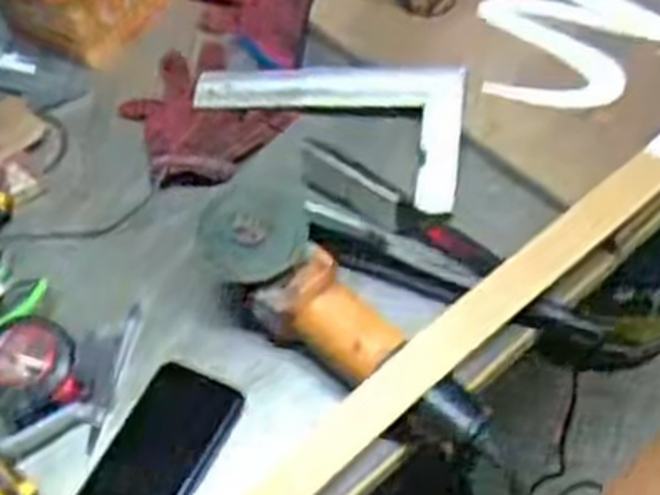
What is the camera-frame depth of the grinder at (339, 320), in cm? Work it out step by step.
Edges: (243, 176), (466, 446)
Physical size parallel to the image plane ≈ 27.5 cm
Size in pixels = √((466 - 243)² + (446 - 176)²) = 350 px
Focal length ≈ 1110 px
Depth = focal length × physical size / size in pixels = 1110 × 27.5 / 350 = 87.2 cm
